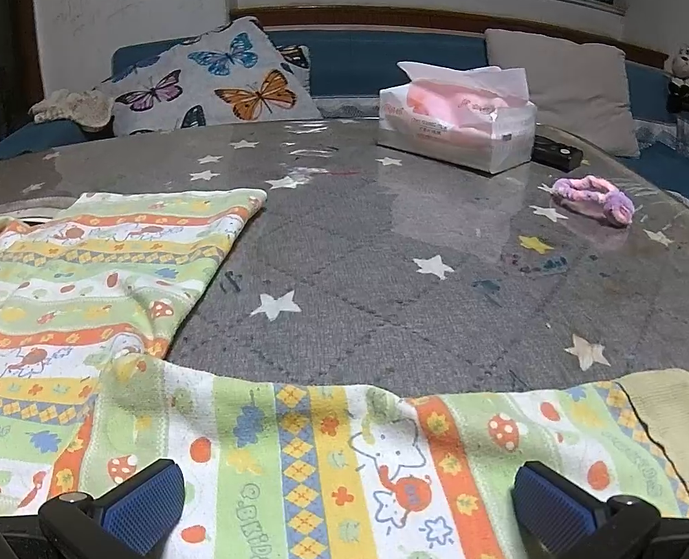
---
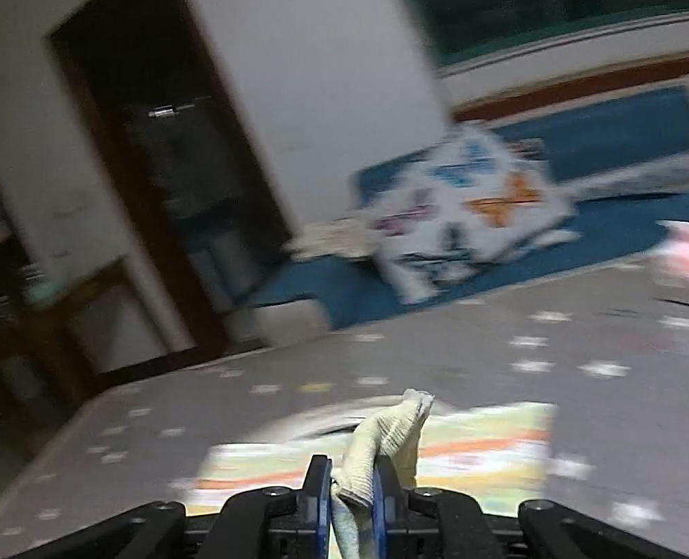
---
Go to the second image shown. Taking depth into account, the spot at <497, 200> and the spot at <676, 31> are 150.5 cm apart.
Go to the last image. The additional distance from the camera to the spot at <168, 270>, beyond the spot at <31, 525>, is 208.5 cm.
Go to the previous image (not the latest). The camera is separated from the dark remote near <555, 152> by 44.0 cm.
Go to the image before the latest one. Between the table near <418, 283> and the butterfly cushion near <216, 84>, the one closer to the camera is the table.
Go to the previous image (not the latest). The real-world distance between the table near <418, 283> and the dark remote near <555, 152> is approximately 27.2 cm.
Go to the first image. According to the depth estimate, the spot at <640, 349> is 21.1 cm from the camera.
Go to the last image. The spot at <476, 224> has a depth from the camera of 151.0 cm.
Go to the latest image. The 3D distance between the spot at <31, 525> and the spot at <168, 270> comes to 217.8 cm.
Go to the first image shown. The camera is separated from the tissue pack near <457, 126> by 40.4 cm.
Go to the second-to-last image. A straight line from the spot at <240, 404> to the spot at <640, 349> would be 18.1 cm long.
